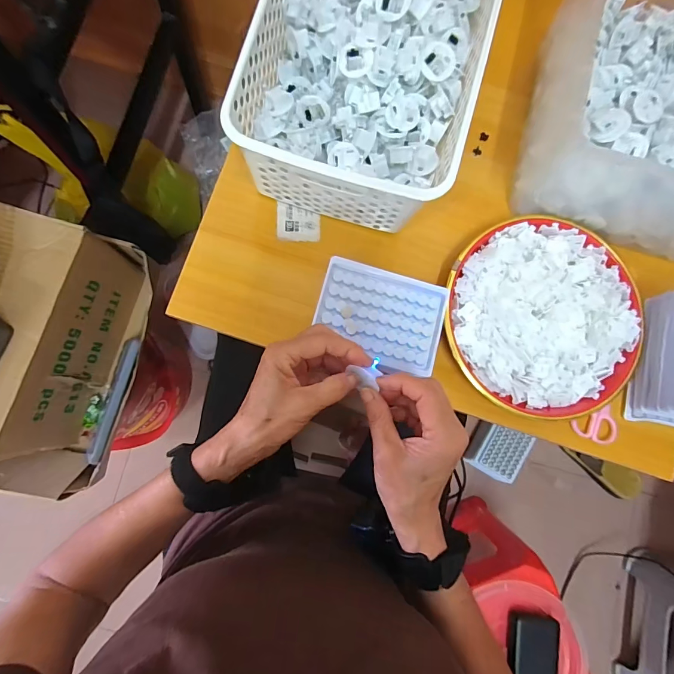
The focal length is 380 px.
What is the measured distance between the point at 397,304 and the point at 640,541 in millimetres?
965

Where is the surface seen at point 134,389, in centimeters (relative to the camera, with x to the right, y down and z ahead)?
(-33.2, 8.7, 60.5)

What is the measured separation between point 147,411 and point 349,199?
541mm

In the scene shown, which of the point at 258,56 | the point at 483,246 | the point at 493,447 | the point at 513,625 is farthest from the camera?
the point at 493,447

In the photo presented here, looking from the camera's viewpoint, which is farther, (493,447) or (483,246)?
(493,447)

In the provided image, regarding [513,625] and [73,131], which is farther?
[513,625]

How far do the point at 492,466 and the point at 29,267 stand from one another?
0.880 meters

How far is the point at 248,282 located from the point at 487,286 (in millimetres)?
260

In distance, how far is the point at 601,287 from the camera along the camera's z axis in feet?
1.384

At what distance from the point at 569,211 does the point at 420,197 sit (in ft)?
0.689

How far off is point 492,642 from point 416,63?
20.17 inches

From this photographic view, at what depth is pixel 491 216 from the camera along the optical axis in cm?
46.1

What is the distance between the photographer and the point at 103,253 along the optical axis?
45.6 cm

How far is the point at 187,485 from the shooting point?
0.276 meters

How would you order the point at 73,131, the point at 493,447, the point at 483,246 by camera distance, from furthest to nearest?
the point at 493,447
the point at 73,131
the point at 483,246

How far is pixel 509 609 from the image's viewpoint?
601 millimetres

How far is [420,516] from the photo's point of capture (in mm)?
281

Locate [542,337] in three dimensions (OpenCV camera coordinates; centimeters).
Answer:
(22.0, 0.2, 41.7)

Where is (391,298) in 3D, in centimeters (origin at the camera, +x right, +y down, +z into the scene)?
(5.6, -3.9, 40.3)

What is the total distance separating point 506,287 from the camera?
409 millimetres

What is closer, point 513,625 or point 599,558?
point 513,625

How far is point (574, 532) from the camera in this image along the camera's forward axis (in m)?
0.903

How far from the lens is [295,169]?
34.5 cm
